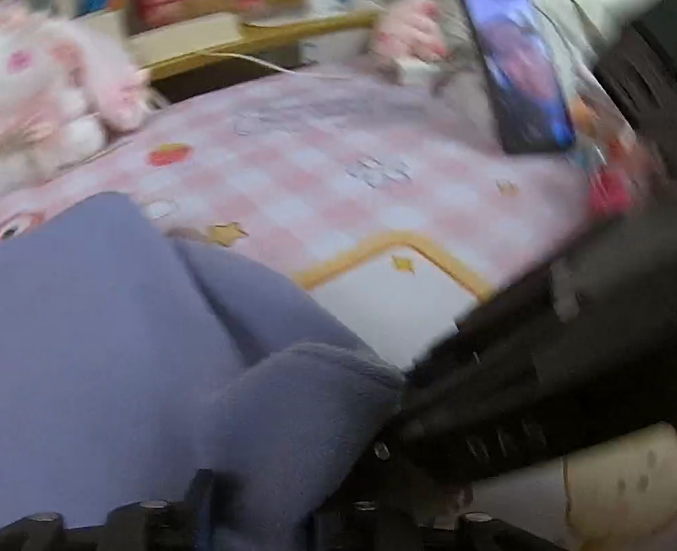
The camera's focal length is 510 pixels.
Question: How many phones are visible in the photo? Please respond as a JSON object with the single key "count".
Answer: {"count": 1}

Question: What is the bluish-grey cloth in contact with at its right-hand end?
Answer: The black gripper

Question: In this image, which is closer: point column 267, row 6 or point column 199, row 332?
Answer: point column 199, row 332

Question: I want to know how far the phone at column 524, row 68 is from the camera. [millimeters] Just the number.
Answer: 391

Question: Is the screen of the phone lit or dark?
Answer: Lit

